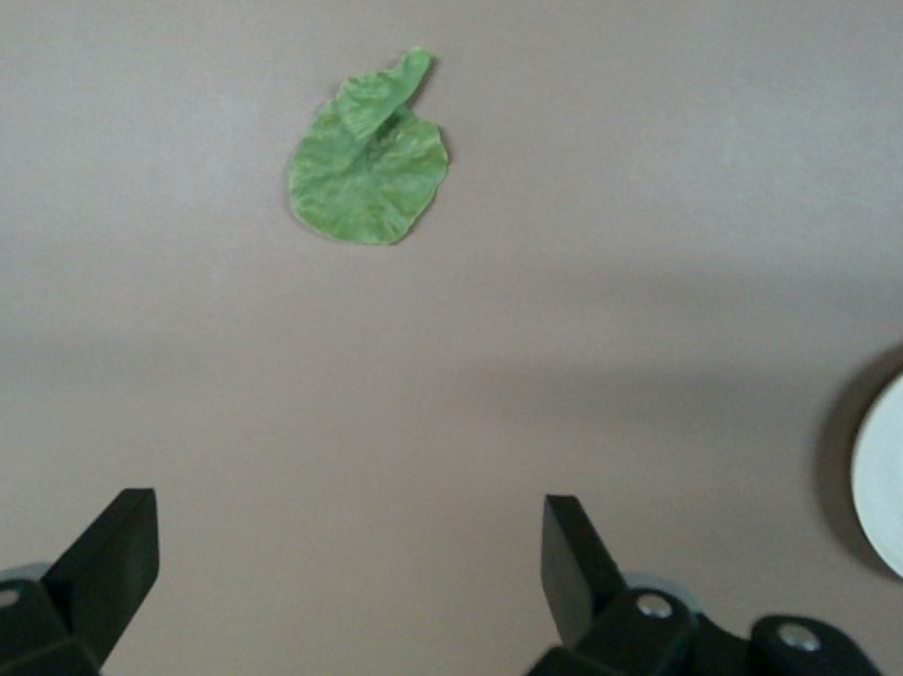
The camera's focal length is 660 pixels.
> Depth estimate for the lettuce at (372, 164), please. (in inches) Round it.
19 inches
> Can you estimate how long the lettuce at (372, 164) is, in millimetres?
147 millimetres
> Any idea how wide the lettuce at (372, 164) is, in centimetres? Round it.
10 centimetres
